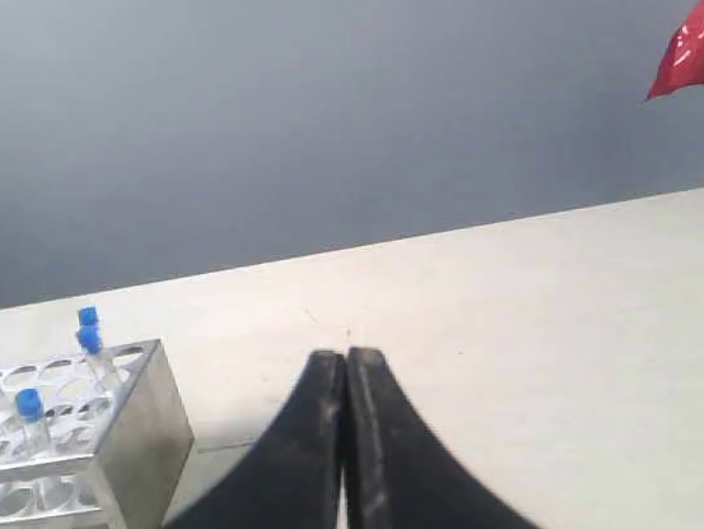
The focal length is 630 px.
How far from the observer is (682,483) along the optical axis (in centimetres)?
35.4

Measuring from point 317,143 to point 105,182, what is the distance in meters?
0.339

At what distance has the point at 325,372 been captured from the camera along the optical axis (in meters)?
0.105

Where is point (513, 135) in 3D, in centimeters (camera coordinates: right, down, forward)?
(24.3, -19.4, 93.7)

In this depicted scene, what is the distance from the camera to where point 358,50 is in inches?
34.40

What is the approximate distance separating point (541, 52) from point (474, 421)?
24.78 inches

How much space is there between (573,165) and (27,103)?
821mm

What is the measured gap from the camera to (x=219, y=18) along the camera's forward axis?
85.2cm

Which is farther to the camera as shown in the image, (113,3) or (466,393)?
(113,3)

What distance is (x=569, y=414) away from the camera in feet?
1.366

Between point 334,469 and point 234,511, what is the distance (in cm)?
1.6

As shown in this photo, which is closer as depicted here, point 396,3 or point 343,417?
point 343,417

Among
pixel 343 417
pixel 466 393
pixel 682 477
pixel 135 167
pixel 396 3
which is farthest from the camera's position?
pixel 135 167

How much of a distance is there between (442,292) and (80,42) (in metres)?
0.642

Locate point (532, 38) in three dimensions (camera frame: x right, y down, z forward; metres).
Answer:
(0.253, -0.315, 0.866)

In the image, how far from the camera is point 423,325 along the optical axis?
542 millimetres

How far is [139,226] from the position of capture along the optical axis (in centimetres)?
101.1

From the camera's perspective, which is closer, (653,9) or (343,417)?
(343,417)

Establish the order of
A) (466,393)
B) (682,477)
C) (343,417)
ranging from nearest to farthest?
1. (343,417)
2. (682,477)
3. (466,393)

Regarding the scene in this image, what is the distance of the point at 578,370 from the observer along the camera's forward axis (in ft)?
1.480

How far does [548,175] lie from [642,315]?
515mm

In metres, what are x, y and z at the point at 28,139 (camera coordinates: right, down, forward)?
(-0.488, -0.189, 0.944)

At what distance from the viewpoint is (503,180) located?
0.975m
